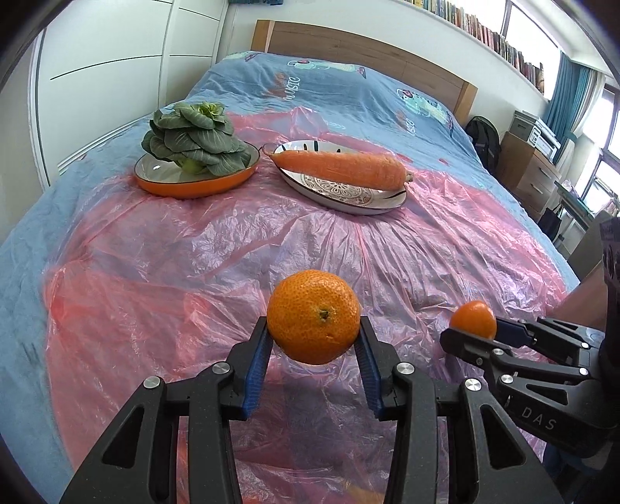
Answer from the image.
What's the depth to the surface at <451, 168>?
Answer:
Approx. 58.9 centimetres.
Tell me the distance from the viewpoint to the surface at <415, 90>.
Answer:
Approx. 95.3 centimetres.
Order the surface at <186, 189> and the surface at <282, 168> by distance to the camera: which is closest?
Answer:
The surface at <186, 189>.
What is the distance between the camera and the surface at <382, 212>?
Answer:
Approx. 26.6 centimetres.
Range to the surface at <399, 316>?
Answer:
Approx. 16.8 centimetres.
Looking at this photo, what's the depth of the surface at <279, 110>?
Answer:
Approx. 60.1 centimetres.
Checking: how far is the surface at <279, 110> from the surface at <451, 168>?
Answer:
Approx. 54.4 centimetres.
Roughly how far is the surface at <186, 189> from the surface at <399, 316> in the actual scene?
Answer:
Approx. 22.8 centimetres.
